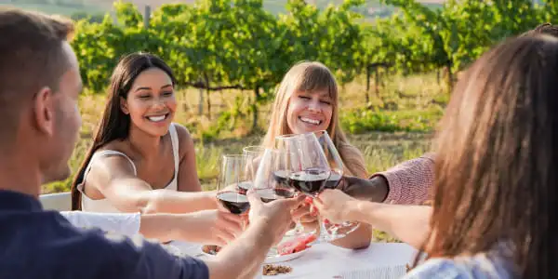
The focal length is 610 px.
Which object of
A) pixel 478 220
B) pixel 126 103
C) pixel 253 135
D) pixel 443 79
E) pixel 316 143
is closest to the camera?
pixel 478 220

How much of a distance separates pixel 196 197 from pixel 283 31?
19.0 feet

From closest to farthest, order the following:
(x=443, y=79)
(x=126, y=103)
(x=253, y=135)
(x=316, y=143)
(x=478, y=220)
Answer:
1. (x=478, y=220)
2. (x=316, y=143)
3. (x=126, y=103)
4. (x=253, y=135)
5. (x=443, y=79)

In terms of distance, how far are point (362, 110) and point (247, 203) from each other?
25.1 feet

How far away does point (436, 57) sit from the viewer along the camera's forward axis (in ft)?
31.2

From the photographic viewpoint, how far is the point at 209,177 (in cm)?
623

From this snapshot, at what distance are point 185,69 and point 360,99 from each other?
3.12 metres

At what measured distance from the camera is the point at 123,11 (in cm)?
803

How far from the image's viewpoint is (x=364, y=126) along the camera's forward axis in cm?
887

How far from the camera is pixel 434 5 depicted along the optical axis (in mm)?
9484

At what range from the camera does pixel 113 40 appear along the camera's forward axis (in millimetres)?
7621

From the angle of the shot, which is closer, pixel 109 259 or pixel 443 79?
pixel 109 259

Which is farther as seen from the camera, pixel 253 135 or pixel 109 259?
pixel 253 135

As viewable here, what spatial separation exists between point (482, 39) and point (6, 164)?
8.88m

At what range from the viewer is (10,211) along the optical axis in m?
1.14

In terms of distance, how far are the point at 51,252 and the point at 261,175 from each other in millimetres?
846

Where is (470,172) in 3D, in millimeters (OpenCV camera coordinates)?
(352, 61, 1119)

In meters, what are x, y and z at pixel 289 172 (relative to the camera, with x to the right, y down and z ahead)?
(0.03, 0.10, 1.89)

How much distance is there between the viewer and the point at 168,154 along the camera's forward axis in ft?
11.3

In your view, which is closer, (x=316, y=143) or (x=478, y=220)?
(x=478, y=220)

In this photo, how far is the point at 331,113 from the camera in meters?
3.37

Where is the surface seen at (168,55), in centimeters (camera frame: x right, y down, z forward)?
(-145, -111, 802)

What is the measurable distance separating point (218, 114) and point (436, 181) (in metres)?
7.94
